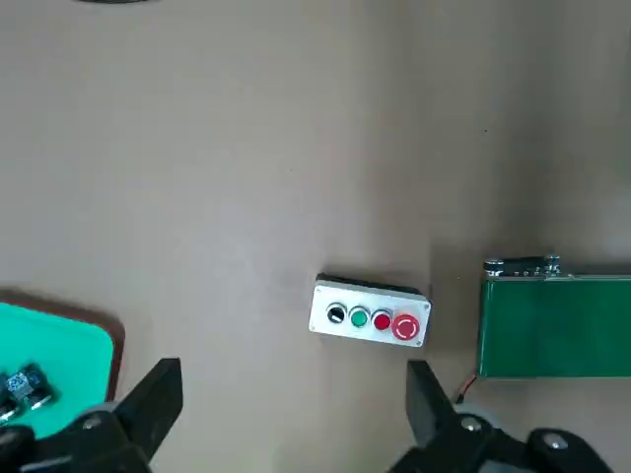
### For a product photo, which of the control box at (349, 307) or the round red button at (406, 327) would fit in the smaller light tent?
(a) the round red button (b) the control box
(a)

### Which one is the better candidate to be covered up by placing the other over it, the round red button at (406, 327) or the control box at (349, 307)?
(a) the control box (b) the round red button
(b)

